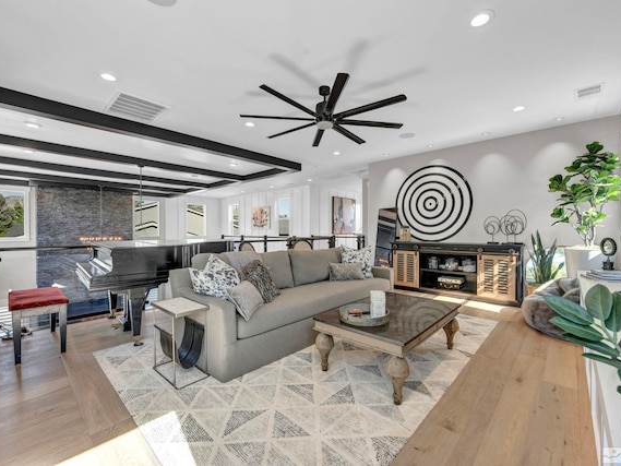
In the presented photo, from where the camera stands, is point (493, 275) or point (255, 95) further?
point (493, 275)

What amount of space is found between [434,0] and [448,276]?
4.48 metres

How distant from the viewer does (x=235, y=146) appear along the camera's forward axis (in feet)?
17.3

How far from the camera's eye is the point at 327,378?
2.37 meters

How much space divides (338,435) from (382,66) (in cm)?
292

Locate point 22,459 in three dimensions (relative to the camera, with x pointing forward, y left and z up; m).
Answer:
(1.64, 1.54, -1.21)

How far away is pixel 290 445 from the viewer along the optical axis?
1673mm

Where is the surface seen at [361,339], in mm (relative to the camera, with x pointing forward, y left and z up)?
(2195, -388, -796)

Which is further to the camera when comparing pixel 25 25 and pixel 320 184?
pixel 320 184

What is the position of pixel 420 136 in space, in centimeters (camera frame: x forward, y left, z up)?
(468, -177, 154)

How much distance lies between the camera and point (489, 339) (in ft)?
10.2

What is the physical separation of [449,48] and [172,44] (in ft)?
7.41

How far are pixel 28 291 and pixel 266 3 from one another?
3.54m

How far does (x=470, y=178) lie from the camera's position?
5.12m

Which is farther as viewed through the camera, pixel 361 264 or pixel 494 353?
pixel 361 264

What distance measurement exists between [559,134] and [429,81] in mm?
2791

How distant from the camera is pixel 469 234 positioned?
5.18 m

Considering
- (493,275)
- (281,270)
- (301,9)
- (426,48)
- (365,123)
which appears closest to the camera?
(301,9)

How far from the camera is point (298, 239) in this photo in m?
5.52

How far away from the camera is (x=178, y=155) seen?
579 centimetres

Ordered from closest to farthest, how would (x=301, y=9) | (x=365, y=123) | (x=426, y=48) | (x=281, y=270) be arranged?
(x=301, y=9)
(x=426, y=48)
(x=365, y=123)
(x=281, y=270)

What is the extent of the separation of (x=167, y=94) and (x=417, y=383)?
3.73m

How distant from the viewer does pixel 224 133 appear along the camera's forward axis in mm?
4586
